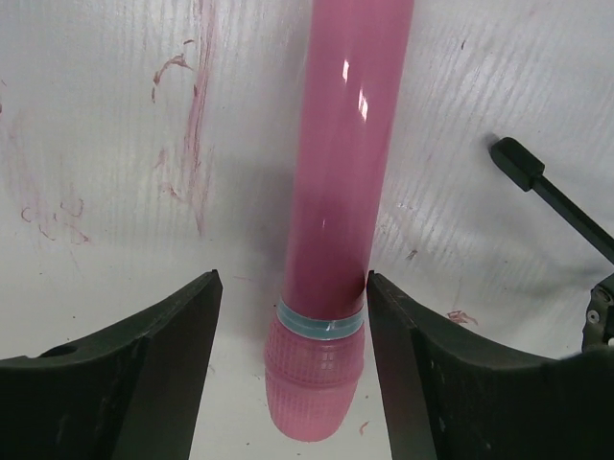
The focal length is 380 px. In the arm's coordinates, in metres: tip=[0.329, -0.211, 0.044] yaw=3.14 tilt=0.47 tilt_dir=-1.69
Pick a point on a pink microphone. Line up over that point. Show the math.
Pink microphone: pixel (314, 352)
Where the gripper would land: (293, 281)
Gap right in the picture: about 0.008 m
Gap up in the picture: about -0.024 m
Picture right, in the arm's axes = (cos(yaw), sin(yaw)) = (cos(3.14), sin(3.14)) = (-1.000, 0.002)
Picture up, in the arm's axes = (-sin(yaw), cos(yaw)) = (-0.002, -1.000)
Move = gap right * picture right + gap up * picture up = 0.008 * (-1.000, 0.002) + (-0.024) * (-0.002, -1.000) = (-0.008, 0.024) m
New position = tip + move = (0.329, -0.211) + (-0.008, 0.024) = (0.321, -0.187) m
Length of the move = sqrt((-0.008)^2 + 0.024^2) = 0.025 m
Lined up already (within 0.02 m)? 0.025 >= 0.02, so no
